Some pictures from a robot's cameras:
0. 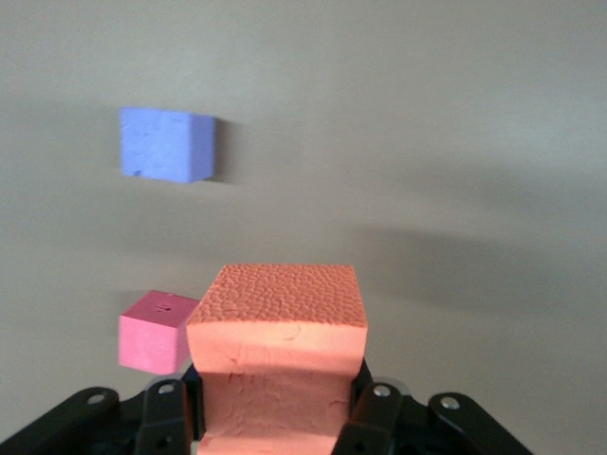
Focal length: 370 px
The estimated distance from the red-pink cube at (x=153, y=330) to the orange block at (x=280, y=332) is 290 millimetres.
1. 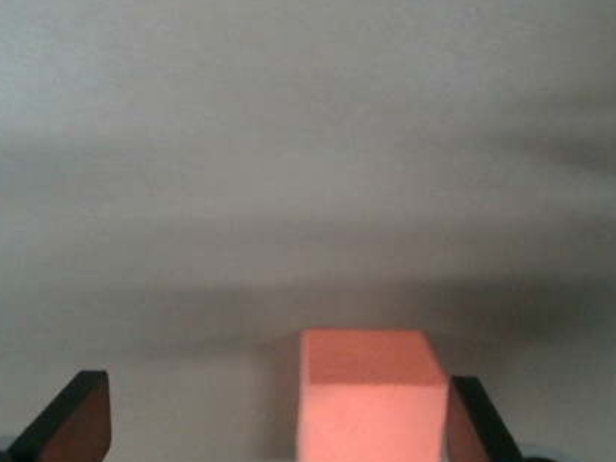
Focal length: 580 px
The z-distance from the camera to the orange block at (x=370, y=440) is 243 millimetres.
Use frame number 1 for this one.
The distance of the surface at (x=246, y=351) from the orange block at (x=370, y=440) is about 82 millimetres.
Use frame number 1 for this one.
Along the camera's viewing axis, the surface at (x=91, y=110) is 269 millimetres out.
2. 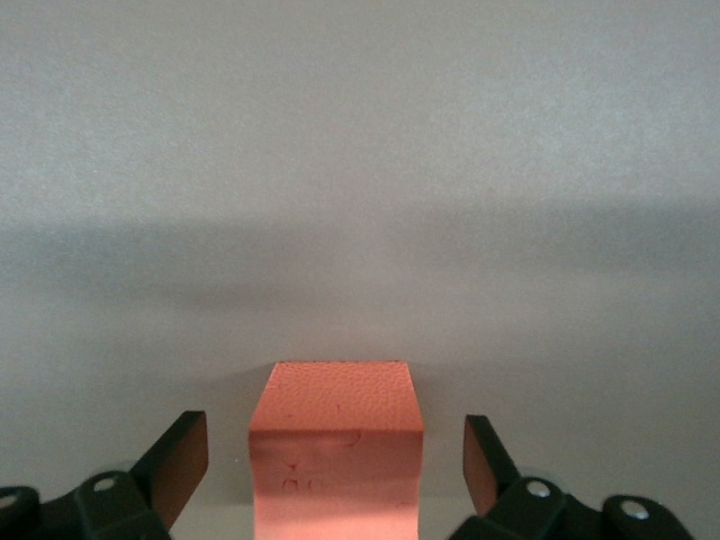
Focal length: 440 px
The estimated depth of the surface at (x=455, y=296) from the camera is 193 millimetres.
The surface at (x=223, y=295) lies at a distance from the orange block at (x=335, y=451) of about 87 millimetres.
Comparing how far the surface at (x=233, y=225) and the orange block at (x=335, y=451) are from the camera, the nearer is the orange block at (x=335, y=451).
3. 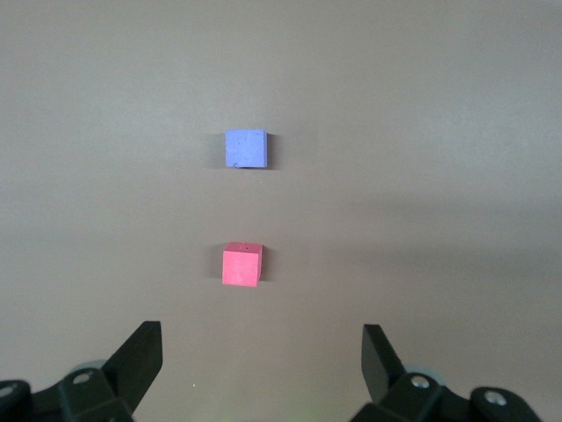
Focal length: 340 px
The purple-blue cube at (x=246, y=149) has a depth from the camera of 544 millimetres.
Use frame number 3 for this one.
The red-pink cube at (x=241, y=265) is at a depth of 577 millimetres.
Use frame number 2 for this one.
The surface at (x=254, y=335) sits 195 millimetres from the camera.
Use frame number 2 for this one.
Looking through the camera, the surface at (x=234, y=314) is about 193 millimetres away.
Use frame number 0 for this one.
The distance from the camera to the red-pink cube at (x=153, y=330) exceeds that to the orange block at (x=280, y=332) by 244 millimetres.
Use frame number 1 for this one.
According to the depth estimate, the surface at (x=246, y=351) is 296 millimetres from the camera.
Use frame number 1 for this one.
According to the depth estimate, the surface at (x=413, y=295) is 290 millimetres from the camera.
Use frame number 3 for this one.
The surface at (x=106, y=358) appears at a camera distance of 680 millimetres.
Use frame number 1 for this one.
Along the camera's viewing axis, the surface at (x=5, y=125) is 270 millimetres out.
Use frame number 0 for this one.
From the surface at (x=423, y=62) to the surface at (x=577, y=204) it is 194 millimetres.
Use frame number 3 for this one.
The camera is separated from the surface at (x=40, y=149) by 616 millimetres.
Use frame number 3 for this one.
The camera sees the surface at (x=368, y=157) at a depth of 594 millimetres.
